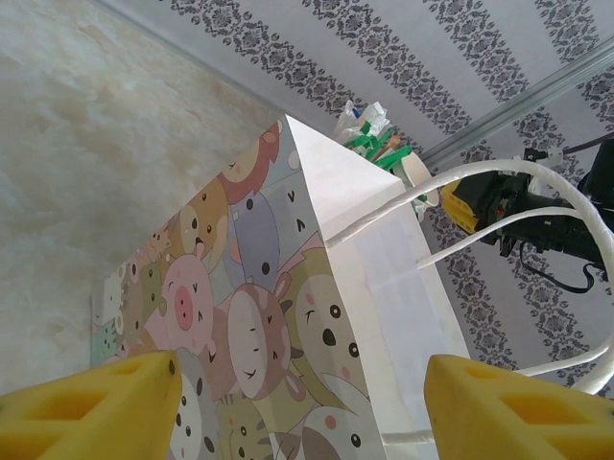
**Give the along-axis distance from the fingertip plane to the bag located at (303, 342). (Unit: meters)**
0.056 meters

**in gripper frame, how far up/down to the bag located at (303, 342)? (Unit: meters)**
down by 0.041 meters

